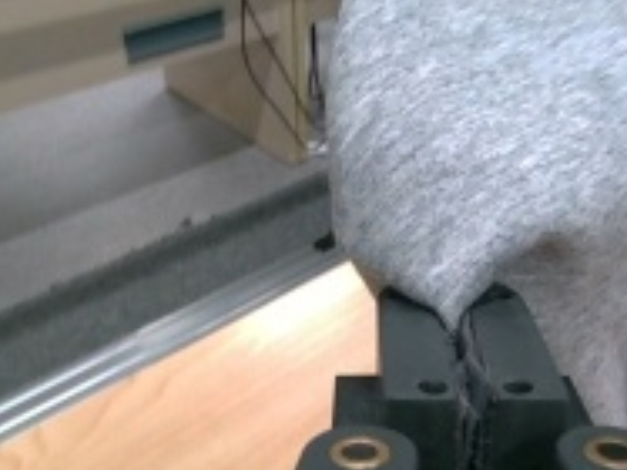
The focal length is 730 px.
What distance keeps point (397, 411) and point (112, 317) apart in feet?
4.293

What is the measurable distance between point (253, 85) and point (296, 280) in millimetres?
536

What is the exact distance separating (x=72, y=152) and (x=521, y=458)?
1830 mm

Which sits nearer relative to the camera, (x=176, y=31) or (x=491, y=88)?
(x=491, y=88)

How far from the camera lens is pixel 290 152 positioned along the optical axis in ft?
5.762

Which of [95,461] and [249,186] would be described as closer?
[95,461]

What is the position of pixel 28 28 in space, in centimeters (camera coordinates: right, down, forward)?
(-46.1, -33.3, 125.5)

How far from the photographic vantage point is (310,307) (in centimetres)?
46.0

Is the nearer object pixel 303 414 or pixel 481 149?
pixel 481 149

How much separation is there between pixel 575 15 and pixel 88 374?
3.917 ft

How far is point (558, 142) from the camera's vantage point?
11.4cm

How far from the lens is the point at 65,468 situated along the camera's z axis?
36.5 cm

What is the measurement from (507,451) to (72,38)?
4.428ft

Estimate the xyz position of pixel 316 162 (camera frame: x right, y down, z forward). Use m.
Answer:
(0.012, -0.170, 1.773)

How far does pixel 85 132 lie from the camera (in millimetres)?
1879

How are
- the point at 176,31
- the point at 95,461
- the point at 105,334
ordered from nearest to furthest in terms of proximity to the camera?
the point at 95,461 → the point at 105,334 → the point at 176,31

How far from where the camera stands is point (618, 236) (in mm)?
124

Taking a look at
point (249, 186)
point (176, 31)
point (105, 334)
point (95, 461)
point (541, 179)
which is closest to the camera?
point (541, 179)

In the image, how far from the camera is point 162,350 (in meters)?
1.255

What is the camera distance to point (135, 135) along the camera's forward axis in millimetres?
1863

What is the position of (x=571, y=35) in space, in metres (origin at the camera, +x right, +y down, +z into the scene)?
(0.044, -0.034, 0.124)

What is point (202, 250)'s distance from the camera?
149.1 cm

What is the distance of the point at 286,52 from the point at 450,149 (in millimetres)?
1561
